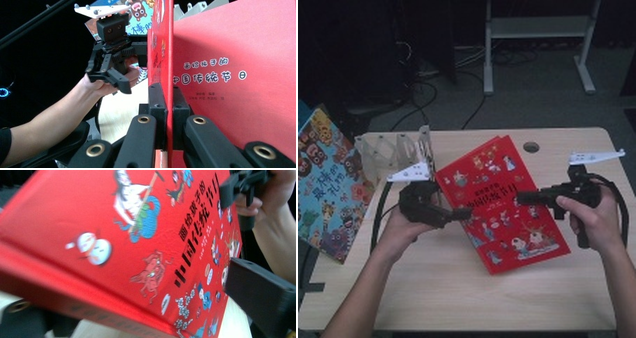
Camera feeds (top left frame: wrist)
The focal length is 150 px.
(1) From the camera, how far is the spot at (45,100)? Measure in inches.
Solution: approximately 50.3 inches
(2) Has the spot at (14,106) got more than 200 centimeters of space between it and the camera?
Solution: no
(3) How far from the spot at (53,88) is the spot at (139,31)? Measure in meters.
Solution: approximately 1.092 meters
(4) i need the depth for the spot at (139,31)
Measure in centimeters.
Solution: approximately 50.2 centimeters
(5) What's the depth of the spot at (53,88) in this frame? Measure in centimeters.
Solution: approximately 125.8 centimeters
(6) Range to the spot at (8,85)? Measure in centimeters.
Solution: approximately 113.1 centimeters
